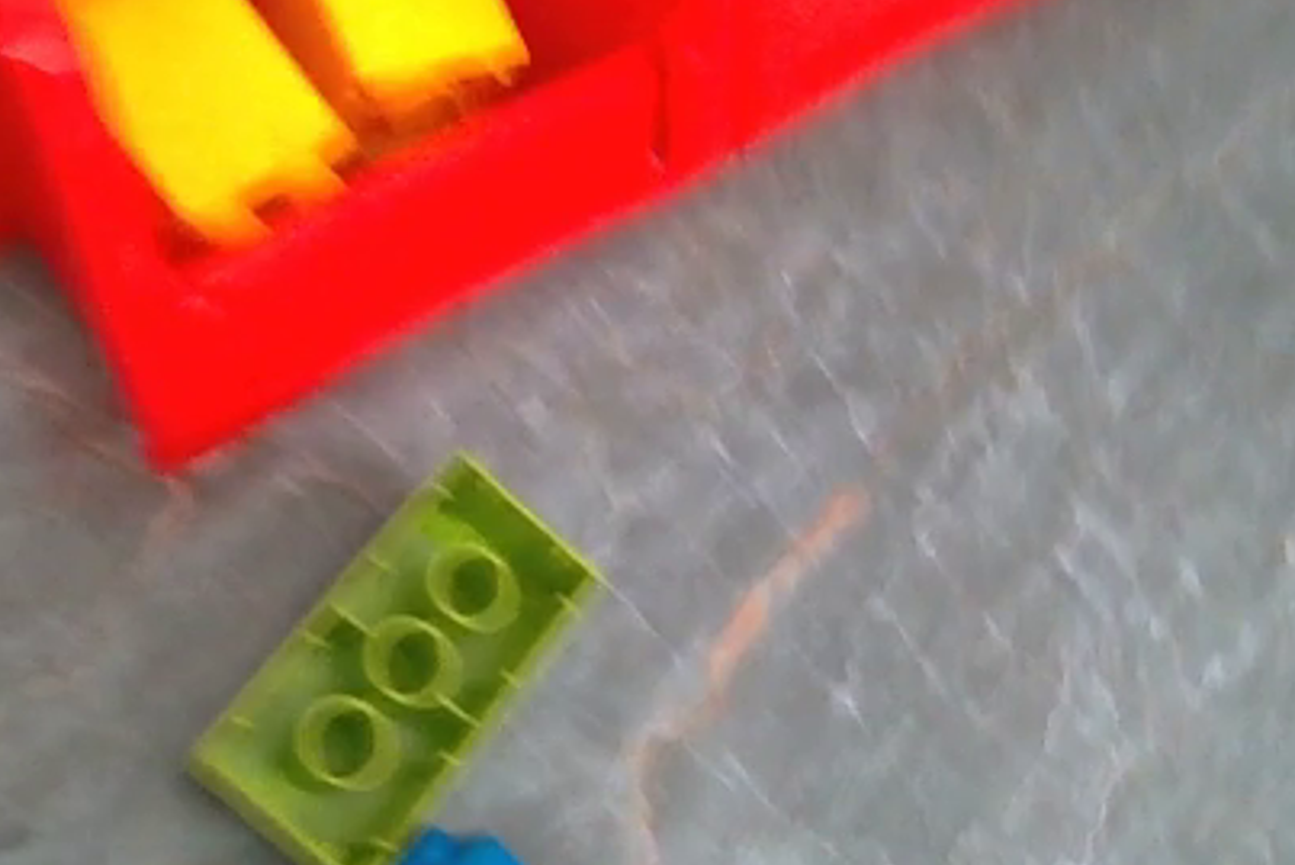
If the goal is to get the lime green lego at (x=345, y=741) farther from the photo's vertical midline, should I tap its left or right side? Right
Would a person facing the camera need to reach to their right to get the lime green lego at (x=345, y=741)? Yes
